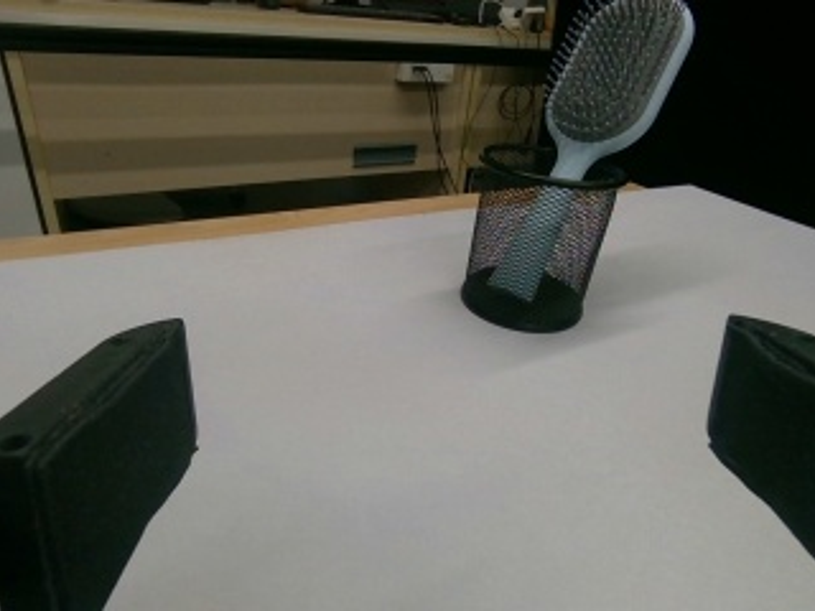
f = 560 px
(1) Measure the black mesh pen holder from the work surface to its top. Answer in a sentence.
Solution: The black mesh pen holder rises 9.7 centimeters from the work surface.
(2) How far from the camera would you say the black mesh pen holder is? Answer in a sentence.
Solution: The estimated depth of the black mesh pen holder from the camera is 32.3 centimeters.
